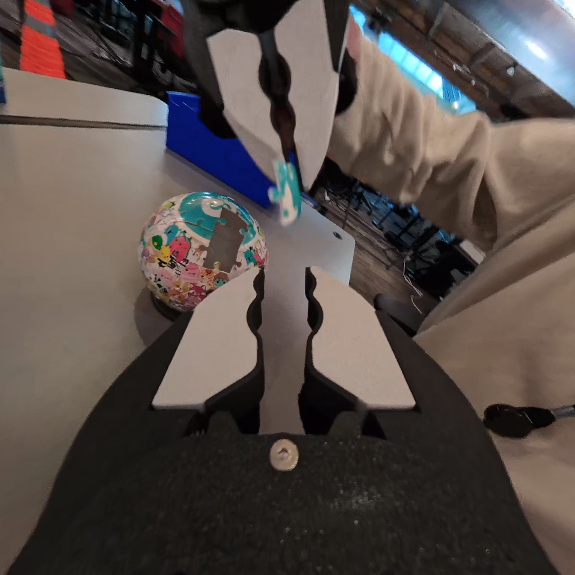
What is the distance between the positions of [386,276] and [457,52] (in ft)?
18.029

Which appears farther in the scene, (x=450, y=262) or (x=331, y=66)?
(x=450, y=262)

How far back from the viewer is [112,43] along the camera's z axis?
3308 millimetres

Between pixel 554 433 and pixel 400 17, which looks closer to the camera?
pixel 554 433

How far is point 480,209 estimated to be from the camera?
33.2cm

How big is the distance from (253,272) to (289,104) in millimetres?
87

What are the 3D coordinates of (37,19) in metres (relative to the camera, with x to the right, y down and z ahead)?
(-1.250, -1.341, 1.208)

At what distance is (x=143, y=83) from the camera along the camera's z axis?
2.815m

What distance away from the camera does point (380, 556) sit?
3.7 cm

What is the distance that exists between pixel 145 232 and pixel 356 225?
11.519 ft

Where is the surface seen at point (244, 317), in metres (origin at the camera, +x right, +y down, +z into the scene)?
(-0.016, 0.011, 0.090)

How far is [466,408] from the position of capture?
0.061m

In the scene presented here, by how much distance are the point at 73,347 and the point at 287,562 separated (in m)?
0.246

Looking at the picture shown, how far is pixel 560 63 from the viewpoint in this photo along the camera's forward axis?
9.040ft

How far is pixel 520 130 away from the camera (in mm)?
298

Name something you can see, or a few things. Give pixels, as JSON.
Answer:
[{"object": "small dark stand", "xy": [165, 308]}]

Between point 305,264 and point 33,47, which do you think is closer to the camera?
point 305,264

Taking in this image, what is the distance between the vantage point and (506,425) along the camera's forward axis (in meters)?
0.208
